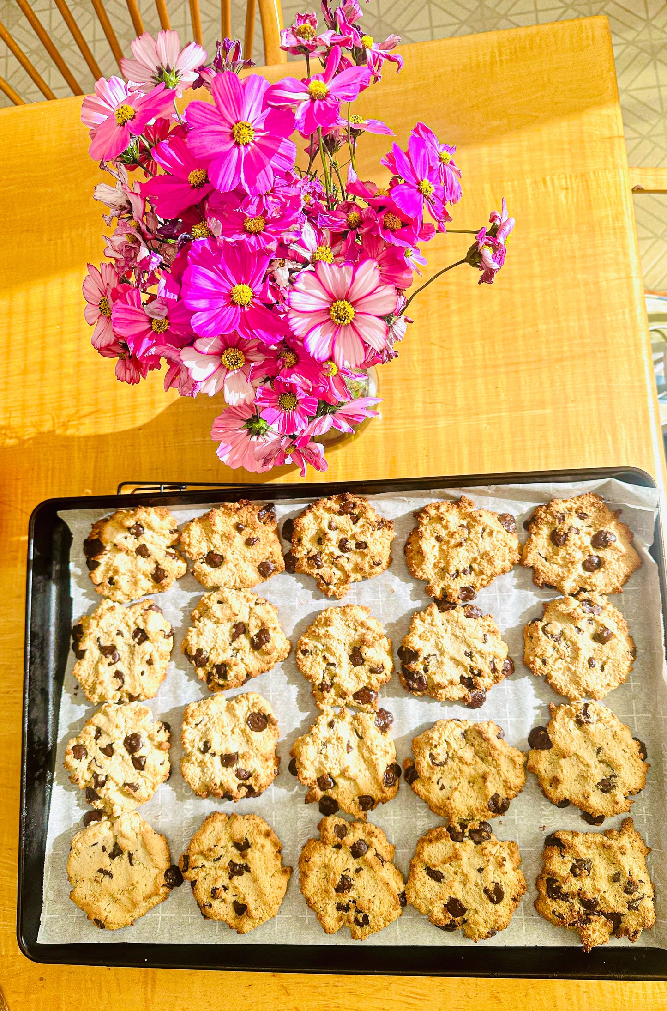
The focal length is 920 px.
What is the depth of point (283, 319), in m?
0.56
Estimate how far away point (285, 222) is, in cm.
53.7
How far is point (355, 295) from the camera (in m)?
0.55
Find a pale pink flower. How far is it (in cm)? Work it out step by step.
Location: (340, 311)
Opposite edges: (288, 321), (395, 300)
Apparent span = √((395 - 288)² + (321 - 300)²) = 109 px
Actual span ≈ 6.5 cm
Depth = focal length × actual span / apparent span = 920 × 6.5 / 109 = 54.9 cm
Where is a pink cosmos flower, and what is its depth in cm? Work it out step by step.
Location: (241, 135)
Opposite edges: (217, 74), (264, 192)
Apparent span = √((264 - 217)² + (192 - 74)²) = 127 px
Actual span ≈ 7.3 cm
Depth = focal length × actual span / apparent span = 920 × 7.3 / 127 = 52.9 cm
